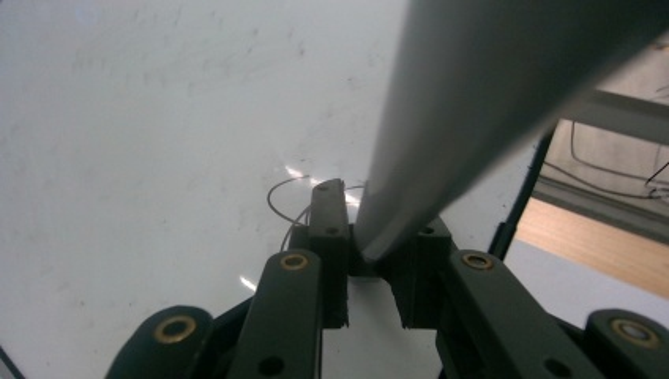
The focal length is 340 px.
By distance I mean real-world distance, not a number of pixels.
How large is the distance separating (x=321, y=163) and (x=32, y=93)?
0.212 metres

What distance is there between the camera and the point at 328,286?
0.257ft

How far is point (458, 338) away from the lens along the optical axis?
0.069 metres

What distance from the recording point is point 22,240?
0.180 metres

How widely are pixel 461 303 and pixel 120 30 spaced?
239 mm

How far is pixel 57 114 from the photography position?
0.665 ft

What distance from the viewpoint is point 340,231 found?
79mm

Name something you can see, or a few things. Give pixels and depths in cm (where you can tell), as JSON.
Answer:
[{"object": "grey marker", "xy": [474, 101]}, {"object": "scribble", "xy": [283, 196], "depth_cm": 13.5}]

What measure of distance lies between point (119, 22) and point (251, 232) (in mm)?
171

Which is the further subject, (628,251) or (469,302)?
(628,251)

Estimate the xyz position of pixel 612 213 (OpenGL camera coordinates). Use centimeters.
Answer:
(105.0, -9.4, -128.0)

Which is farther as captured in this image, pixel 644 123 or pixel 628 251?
pixel 644 123

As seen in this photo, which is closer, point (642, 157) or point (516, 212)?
point (516, 212)

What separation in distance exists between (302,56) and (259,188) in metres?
0.062

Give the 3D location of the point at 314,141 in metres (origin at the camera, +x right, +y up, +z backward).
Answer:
(-0.008, 0.019, -0.137)

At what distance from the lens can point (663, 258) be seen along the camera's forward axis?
0.292 metres

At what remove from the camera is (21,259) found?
176 mm

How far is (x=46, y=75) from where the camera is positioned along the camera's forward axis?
21.9 cm
